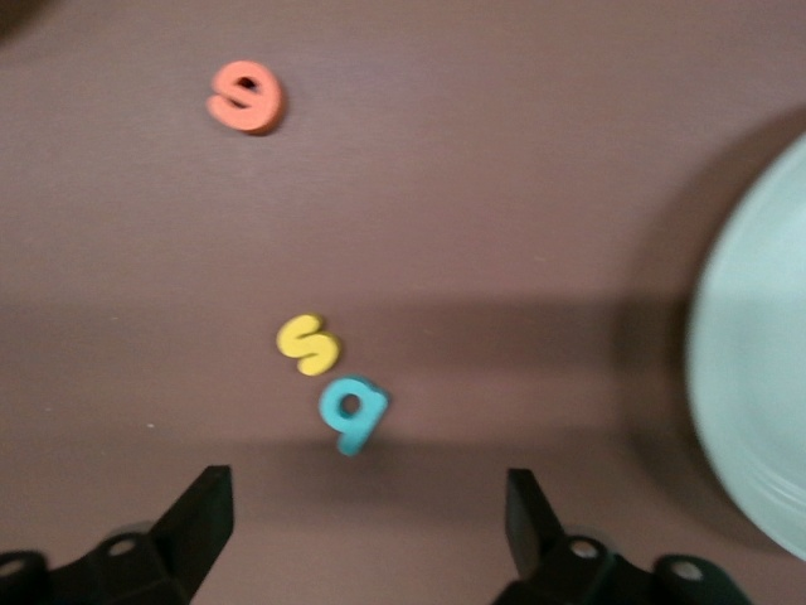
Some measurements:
If the gripper's fingertips are the origin and the axes are the camera's (x right, y down, z forward), what are the orange letter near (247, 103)'s coordinates in inches?
[-2.0, -5.4, 1.0]

